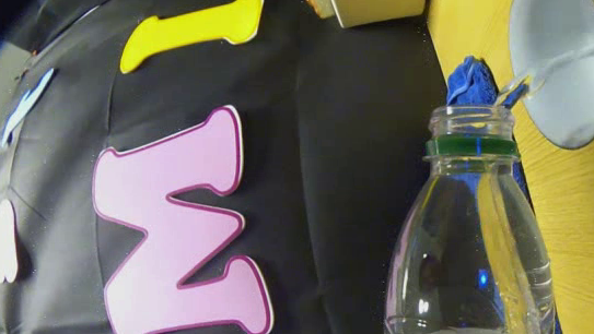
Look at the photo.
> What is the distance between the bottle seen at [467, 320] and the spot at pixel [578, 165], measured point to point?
~15.1 cm
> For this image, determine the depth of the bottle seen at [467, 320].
~7.9 cm
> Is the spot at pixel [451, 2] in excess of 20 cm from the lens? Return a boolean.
True
